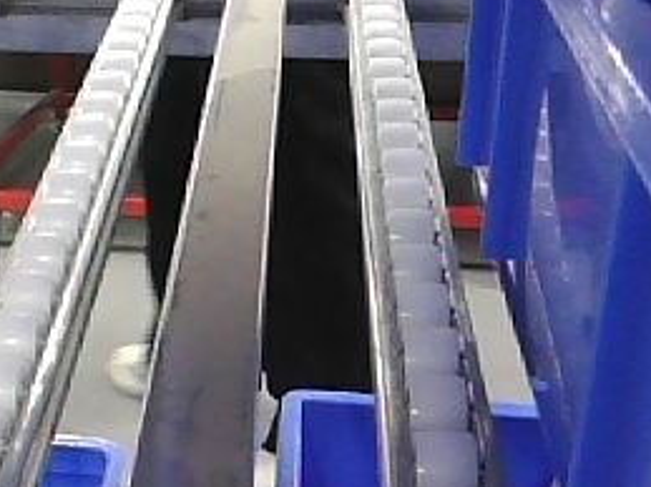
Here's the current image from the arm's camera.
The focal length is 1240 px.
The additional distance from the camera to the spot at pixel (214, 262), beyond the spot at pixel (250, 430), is 4.5 inches.
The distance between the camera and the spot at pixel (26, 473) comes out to 18.0 inches.
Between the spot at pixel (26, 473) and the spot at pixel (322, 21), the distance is 25.4 inches.
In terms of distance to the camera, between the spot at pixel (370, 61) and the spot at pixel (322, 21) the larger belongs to the spot at pixel (322, 21).
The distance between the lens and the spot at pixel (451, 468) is 17.2 inches.
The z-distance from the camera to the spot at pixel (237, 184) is 24.1 inches.
